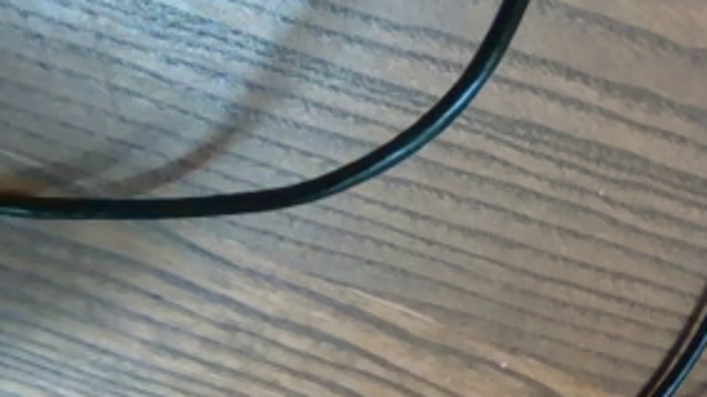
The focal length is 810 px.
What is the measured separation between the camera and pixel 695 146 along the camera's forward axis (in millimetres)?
260

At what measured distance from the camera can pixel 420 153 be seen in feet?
0.713

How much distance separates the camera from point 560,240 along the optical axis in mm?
247

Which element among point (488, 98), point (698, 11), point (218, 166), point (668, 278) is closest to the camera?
point (218, 166)

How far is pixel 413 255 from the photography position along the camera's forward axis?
8.88 inches

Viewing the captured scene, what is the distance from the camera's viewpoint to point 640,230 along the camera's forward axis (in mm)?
261

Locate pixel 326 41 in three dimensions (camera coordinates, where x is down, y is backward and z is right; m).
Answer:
(-0.037, -0.197, -0.007)

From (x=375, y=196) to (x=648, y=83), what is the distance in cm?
8.9

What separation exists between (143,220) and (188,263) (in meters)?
0.016

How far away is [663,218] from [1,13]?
201 millimetres

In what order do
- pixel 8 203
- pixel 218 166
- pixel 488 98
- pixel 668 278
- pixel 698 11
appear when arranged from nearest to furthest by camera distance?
pixel 8 203 → pixel 218 166 → pixel 488 98 → pixel 698 11 → pixel 668 278

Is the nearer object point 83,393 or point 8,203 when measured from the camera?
point 8,203

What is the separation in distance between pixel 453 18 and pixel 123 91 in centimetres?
8.5

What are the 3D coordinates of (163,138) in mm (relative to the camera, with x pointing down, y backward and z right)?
(-14, -185, -44)

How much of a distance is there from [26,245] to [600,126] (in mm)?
160

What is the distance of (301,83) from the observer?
19.7 cm

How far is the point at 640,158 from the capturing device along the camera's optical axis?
0.828ft

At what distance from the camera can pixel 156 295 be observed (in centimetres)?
19.5

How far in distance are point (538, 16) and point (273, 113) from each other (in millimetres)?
77

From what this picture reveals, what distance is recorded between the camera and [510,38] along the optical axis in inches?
8.63

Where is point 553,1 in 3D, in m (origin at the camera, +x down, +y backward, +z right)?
(-0.051, -0.223, 0.051)

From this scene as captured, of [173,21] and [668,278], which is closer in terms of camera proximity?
[173,21]

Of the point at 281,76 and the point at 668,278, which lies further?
the point at 668,278
